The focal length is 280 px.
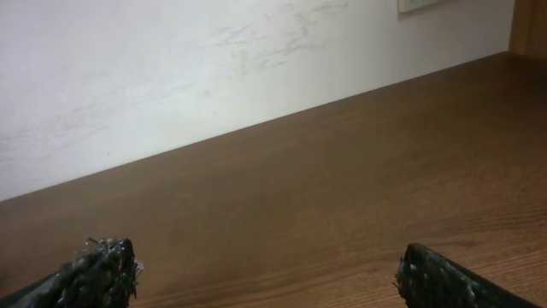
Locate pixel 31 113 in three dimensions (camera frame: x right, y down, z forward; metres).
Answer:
(-0.500, -0.083, 0.572)

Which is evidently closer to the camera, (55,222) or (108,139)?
(55,222)

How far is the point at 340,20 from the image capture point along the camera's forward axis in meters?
0.544

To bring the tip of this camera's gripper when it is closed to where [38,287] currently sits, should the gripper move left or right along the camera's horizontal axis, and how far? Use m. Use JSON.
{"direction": "left", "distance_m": 0.052}

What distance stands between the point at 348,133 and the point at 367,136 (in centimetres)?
3.5

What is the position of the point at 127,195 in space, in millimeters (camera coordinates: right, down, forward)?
(-269, 79, 517)

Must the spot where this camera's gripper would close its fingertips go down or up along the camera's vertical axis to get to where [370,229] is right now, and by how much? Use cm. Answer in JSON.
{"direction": "down", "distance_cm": 4.9}

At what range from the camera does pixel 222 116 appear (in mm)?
616

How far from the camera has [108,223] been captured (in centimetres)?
45.4

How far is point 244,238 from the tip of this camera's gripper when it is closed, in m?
0.260

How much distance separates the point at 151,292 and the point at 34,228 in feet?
1.188

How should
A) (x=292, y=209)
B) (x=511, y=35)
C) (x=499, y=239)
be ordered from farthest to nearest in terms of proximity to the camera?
(x=511, y=35)
(x=292, y=209)
(x=499, y=239)

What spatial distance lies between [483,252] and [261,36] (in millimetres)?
485

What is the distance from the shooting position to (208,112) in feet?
1.996

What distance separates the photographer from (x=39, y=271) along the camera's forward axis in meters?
0.397

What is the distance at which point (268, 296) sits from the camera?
268mm

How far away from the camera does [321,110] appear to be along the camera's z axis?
596mm

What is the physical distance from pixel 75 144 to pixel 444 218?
2.303ft

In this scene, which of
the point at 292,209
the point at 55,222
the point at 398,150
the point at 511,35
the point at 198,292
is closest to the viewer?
the point at 198,292

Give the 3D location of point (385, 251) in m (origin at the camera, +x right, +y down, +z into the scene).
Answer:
(0.114, 0.098, 0.274)

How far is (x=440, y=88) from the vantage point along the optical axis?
536 millimetres

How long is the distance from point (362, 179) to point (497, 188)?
5.70 inches

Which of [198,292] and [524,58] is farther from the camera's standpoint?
[524,58]

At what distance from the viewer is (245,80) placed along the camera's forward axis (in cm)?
58.3

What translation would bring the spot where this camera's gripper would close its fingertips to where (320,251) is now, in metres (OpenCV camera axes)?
(0.053, 0.070, 0.200)

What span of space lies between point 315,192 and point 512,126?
0.291m

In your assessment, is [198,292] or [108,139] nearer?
[198,292]
